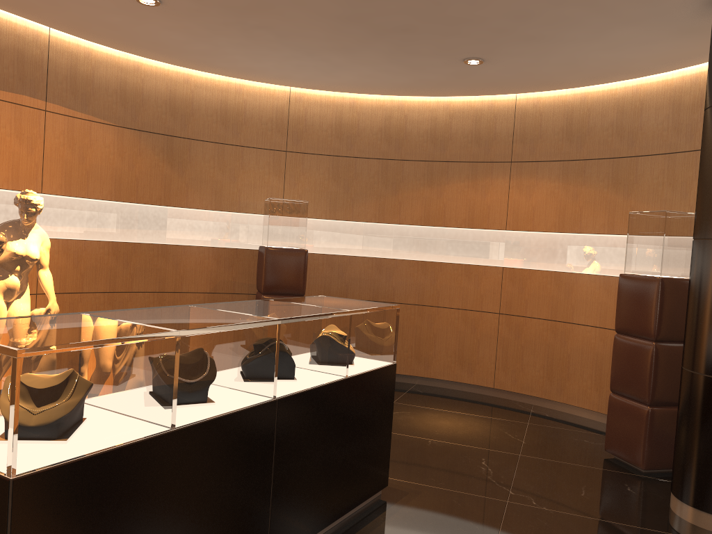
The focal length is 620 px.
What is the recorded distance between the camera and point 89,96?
591 cm

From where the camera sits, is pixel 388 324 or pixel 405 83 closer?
pixel 388 324

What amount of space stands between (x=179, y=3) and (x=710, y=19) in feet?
12.5

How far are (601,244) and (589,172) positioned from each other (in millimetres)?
735

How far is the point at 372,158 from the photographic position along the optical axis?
283 inches

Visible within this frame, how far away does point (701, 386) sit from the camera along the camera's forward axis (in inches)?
150

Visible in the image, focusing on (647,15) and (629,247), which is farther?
(629,247)

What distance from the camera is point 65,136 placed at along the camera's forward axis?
5.75m

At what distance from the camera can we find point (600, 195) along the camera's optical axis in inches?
240

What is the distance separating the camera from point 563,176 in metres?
6.39

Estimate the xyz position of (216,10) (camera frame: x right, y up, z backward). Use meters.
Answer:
(-1.07, 1.98, -4.74)

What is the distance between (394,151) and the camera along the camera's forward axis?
7167 mm

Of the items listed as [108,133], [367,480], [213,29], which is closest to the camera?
[367,480]

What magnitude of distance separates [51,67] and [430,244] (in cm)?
421

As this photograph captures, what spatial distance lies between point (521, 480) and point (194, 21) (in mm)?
4356

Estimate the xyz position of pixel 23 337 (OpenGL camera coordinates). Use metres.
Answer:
(-1.05, -0.22, -1.95)

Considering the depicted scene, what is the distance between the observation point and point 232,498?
2.63 meters

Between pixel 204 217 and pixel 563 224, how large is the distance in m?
3.85

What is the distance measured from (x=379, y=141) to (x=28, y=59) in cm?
363

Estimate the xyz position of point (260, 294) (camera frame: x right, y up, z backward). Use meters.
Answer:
(-0.99, -0.29, -6.41)

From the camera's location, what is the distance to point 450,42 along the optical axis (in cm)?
510

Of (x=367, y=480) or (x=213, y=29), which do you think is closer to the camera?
(x=367, y=480)

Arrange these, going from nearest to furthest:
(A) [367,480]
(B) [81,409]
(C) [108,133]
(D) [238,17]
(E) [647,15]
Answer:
(B) [81,409], (A) [367,480], (E) [647,15], (D) [238,17], (C) [108,133]
